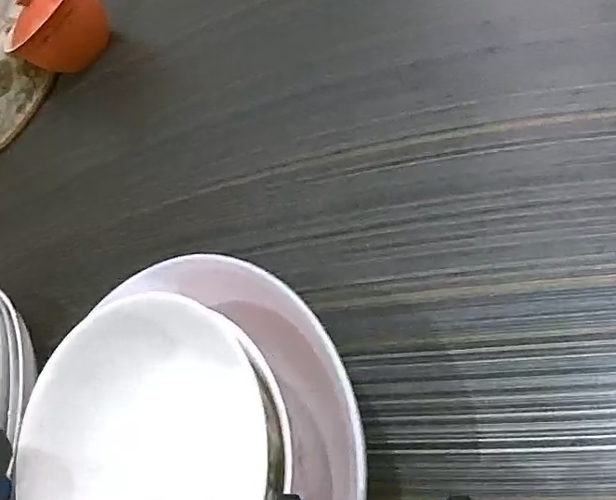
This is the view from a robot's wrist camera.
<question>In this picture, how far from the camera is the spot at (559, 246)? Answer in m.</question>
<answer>0.199 m or so.</answer>
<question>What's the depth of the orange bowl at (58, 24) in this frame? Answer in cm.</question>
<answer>The camera is 40.8 cm from the orange bowl at (58, 24).</answer>
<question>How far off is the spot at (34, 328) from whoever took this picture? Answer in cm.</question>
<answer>Roughly 33.9 cm.</answer>
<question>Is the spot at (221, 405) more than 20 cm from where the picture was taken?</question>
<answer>No.</answer>
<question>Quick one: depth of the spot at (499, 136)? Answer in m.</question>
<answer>0.232 m or so.</answer>
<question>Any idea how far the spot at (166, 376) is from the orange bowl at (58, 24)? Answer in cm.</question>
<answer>Looks like 35.8 cm.</answer>
